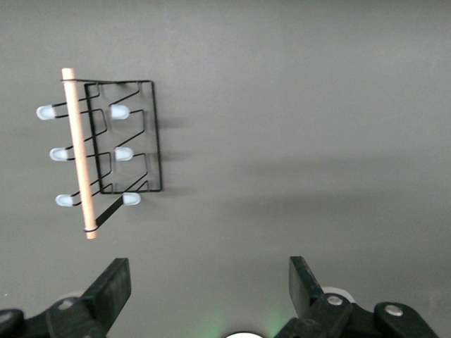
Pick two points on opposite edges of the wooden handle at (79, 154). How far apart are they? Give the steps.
Real size ≈ 25.0 cm
Edges: (67, 68), (92, 238)
Apparent size = √((92 − 67)² + (238 − 68)²) = 172 px
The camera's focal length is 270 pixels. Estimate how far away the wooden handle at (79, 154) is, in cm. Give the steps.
Depth = focal length × real size ÷ apparent size = 270 × 25.0 ÷ 172 = 39.2 cm
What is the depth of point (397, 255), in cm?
61.7
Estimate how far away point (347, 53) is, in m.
0.51
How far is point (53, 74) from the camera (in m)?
0.52
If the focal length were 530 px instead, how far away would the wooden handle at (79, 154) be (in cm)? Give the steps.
Depth = focal length × real size ÷ apparent size = 530 × 25.0 ÷ 172 = 77.0 cm
